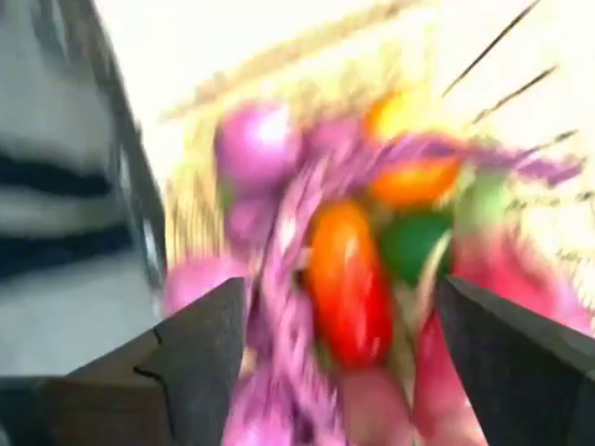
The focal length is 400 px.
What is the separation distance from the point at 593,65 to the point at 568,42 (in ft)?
0.073

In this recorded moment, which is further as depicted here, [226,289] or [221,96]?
[221,96]

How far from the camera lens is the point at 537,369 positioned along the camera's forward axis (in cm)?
6.5

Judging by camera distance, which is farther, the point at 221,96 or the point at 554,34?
the point at 221,96

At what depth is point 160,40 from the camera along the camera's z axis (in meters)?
0.338

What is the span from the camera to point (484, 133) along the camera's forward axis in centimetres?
28.4

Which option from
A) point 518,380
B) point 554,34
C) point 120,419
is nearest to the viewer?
point 120,419

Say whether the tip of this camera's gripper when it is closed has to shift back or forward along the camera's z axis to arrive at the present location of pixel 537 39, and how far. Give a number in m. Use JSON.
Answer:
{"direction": "forward", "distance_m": 0.159}

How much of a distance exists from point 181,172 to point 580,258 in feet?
1.041

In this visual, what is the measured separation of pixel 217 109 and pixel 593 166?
0.283 meters

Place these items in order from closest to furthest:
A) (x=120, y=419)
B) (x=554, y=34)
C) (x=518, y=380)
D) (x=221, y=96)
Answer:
(x=120, y=419) < (x=518, y=380) < (x=554, y=34) < (x=221, y=96)

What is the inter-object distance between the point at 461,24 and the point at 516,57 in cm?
4.5

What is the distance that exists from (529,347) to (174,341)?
0.061m

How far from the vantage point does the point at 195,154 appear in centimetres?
34.3

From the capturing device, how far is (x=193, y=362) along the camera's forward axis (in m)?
0.068

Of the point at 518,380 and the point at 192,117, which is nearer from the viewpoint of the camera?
the point at 518,380

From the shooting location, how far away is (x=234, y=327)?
0.091 metres

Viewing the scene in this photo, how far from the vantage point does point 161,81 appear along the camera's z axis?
0.343 m

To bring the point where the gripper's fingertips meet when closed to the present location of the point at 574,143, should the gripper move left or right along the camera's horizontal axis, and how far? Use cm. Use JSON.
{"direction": "right", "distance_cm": 17.8}

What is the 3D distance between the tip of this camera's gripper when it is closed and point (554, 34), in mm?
268

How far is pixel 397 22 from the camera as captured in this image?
290 millimetres

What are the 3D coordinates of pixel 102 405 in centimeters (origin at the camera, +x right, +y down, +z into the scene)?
(-2.1, 2.0, 4.4)

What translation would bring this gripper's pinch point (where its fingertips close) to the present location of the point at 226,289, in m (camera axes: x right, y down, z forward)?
(-0.031, -0.003, -0.014)

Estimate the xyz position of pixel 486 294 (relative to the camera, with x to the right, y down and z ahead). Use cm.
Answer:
(4.3, 1.6, 9.0)

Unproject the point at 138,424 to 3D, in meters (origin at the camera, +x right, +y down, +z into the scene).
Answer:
(-0.020, 0.026, 0.051)

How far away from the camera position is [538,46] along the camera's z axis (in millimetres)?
268
